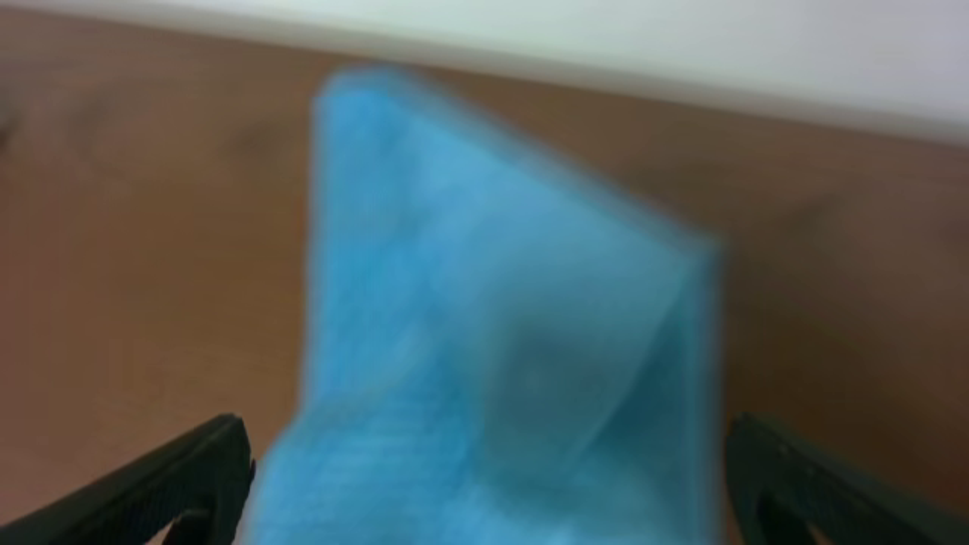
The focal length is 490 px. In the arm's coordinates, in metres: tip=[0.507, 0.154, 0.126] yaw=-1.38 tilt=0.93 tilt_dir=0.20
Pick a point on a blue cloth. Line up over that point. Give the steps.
Blue cloth: pixel (503, 424)
Going straight down, the gripper lands at: (486, 497)
Offset right in the image ~ 0.007 m
Offset up in the image ~ 0.030 m
Image right, in the arm's axes = (cos(yaw), sin(yaw)) = (cos(-1.38), sin(-1.38)) = (0.190, -0.982)
Image up, in the arm's axes = (-sin(yaw), cos(yaw)) = (0.982, 0.190)
Move = offset right * image right + offset up * image up = 0.007 * (0.190, -0.982) + 0.030 * (0.982, 0.190) = (0.031, -0.001) m
Target = tip + move = (0.507, 0.154) + (0.031, -0.001) = (0.538, 0.153) m
Length of the move = sqrt(0.031**2 + (-0.001)**2) = 0.031 m
Lined up before moving (within 0.02 m)? 0.031 >= 0.02, so no
